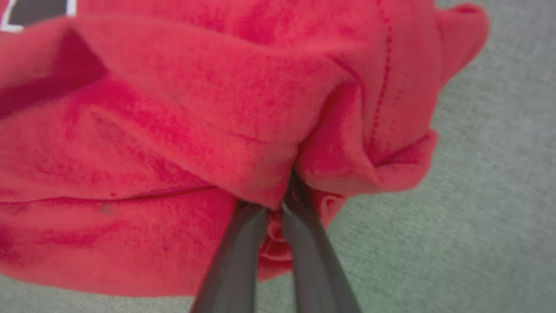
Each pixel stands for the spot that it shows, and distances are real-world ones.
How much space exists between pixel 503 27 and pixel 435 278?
102 millimetres

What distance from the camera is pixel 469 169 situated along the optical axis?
3.83 inches

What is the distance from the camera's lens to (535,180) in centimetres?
10.0

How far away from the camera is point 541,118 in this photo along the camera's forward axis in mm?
97

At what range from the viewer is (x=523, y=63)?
9.3cm

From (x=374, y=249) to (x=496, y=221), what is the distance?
0.169 feet

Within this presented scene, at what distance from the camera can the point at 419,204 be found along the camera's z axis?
0.099 m

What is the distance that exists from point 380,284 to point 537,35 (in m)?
0.117

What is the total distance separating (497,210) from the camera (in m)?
0.100

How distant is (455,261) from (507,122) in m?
0.059

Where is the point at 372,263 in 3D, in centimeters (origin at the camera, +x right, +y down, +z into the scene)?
(3.9, 4.4, 10.3)

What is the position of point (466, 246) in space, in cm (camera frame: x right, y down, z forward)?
(7.7, 3.7, 10.1)

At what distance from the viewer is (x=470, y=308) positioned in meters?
0.105

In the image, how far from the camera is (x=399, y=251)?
0.335ft

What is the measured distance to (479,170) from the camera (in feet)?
0.320

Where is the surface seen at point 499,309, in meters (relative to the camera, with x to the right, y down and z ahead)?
(0.097, 0.067, 0.105)

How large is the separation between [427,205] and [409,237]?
1.5 centimetres

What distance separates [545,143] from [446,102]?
48mm
